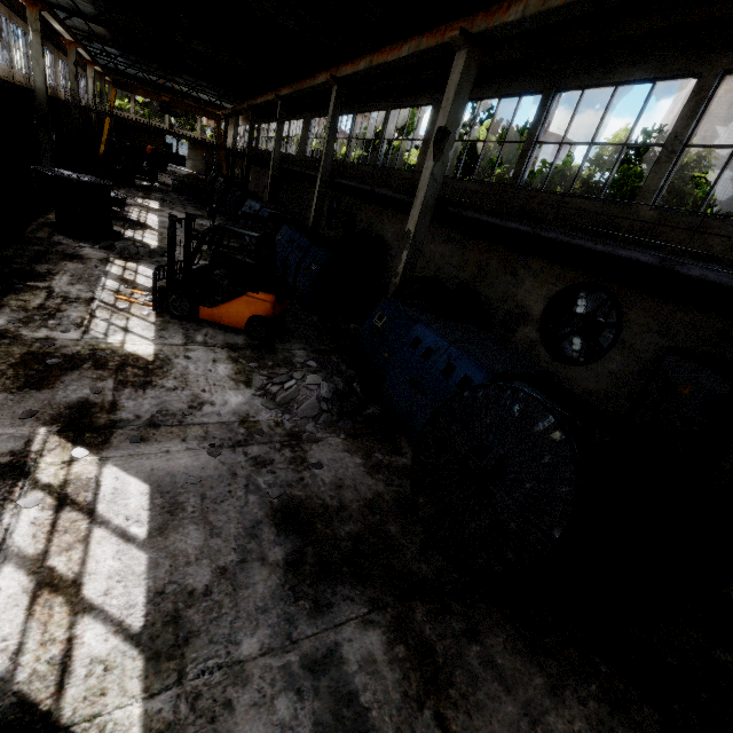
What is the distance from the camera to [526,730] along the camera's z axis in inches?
124

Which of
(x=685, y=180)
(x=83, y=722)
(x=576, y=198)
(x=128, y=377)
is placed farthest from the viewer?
(x=685, y=180)

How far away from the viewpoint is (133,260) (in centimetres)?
1153

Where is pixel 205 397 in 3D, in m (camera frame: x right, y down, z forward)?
(-2.71, 0.53, 6.16)

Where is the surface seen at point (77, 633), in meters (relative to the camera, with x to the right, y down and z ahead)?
(-2.33, 2.16, 2.96)

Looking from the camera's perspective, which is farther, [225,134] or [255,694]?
[225,134]

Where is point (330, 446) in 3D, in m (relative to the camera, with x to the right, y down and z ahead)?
(-0.58, 1.28, 5.88)

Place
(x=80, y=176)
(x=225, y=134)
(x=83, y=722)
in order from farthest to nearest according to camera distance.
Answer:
(x=225, y=134), (x=80, y=176), (x=83, y=722)

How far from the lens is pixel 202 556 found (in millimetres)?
3773

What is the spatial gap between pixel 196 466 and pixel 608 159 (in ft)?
78.3

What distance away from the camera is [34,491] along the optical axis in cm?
393

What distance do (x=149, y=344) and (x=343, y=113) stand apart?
21.8m

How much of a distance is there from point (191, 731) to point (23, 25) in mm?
41124

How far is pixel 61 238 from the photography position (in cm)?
1162

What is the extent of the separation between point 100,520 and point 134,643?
1.38m

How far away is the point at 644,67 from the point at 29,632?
13.9 metres

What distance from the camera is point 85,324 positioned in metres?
7.30

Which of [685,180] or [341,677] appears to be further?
[685,180]

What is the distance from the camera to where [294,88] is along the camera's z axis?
21.2 meters

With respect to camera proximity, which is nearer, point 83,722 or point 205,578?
point 83,722

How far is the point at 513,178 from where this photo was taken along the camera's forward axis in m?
11.5

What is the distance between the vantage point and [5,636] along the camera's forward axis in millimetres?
2830

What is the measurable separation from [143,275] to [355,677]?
11103mm
